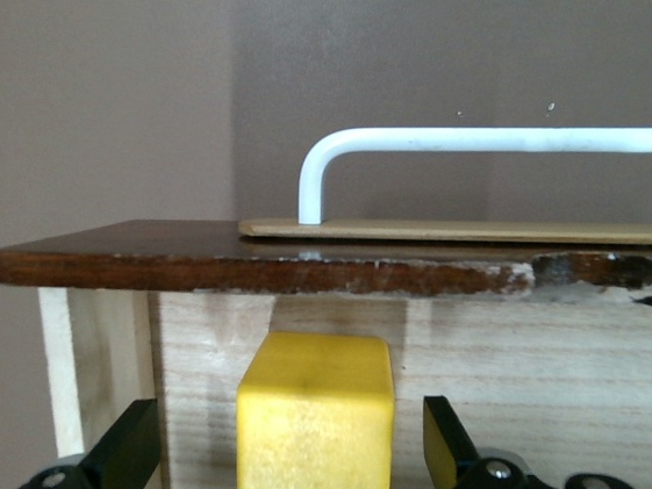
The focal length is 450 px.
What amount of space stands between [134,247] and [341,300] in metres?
0.084

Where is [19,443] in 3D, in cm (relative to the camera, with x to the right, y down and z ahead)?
(-24.2, 15.7, 34.9)

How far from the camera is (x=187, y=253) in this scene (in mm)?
113

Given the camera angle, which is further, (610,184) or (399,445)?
(610,184)

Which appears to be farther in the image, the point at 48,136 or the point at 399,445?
the point at 48,136

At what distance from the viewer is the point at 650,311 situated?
169mm

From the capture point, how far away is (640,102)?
0.266 metres

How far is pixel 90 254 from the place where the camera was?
0.113 metres

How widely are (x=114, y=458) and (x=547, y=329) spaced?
15.5cm

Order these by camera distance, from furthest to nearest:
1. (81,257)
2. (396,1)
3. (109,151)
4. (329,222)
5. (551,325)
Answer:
(109,151), (396,1), (551,325), (329,222), (81,257)

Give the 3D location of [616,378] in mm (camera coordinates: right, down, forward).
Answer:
(114, 53, 177)

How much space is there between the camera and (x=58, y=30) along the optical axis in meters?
0.285

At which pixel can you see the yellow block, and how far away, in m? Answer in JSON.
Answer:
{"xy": [315, 426], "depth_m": 0.139}

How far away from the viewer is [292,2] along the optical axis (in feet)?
0.889

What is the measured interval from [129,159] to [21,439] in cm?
24.2

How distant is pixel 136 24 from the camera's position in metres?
0.281

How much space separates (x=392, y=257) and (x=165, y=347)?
0.124 meters

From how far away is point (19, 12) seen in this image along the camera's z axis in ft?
0.934
